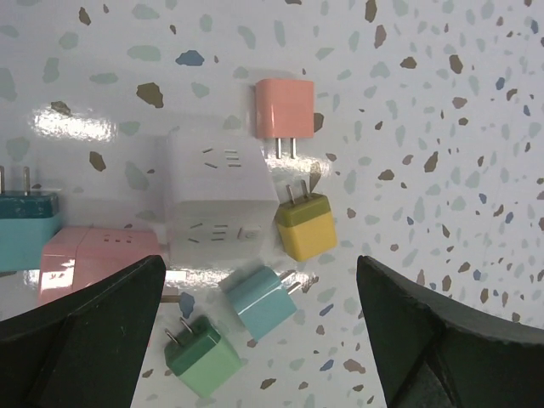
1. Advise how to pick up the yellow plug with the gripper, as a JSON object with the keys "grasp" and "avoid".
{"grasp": "the sides of the plastic body", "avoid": "the metal prongs"}
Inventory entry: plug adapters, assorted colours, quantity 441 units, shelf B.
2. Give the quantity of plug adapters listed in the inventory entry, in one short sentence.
The entry lists 441 units of plug adapters.
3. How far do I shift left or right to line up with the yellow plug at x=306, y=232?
right by 0.031 metres
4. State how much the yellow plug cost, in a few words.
Can't tell from the photo.
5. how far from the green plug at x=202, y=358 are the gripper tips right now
0.134 metres
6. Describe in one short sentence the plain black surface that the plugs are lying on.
The surface isn't plain black; it is pale with scattered brown and grey-green speckles.
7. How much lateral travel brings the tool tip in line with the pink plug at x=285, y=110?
right by 0.015 metres
